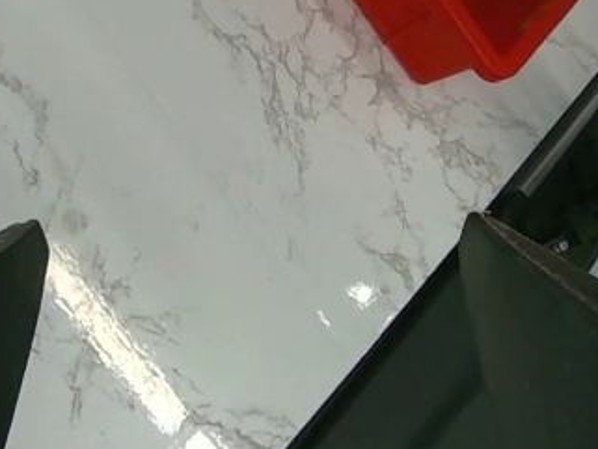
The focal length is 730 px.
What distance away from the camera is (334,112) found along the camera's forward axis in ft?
1.538

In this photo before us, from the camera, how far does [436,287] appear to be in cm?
49.3

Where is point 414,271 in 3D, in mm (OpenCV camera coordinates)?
(74, 29, 485)

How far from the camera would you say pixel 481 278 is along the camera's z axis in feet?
0.464

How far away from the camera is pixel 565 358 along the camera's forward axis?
0.343 feet

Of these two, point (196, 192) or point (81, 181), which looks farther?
point (196, 192)

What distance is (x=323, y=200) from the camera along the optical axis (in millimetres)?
454

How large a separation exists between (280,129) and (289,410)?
16.3cm

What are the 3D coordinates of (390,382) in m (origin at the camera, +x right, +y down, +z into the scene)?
(0.054, 0.094, 0.456)

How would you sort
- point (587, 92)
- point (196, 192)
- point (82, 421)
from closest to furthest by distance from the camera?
point (82, 421), point (196, 192), point (587, 92)

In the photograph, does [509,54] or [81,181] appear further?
[509,54]

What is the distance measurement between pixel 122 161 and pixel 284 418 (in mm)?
167

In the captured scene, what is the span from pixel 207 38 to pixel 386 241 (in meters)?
0.171

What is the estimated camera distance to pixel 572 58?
0.616m

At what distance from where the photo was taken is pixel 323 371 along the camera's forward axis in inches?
17.13

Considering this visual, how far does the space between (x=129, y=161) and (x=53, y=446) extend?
0.476 feet

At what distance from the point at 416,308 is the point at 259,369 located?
123 mm

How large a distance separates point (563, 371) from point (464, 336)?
39.9 centimetres

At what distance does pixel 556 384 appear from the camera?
4.26 inches

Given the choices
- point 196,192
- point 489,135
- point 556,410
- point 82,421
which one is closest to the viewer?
point 556,410

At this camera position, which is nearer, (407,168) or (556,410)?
(556,410)

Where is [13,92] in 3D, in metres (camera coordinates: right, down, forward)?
(-0.145, -0.067, 0.358)

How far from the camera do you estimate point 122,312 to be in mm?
375
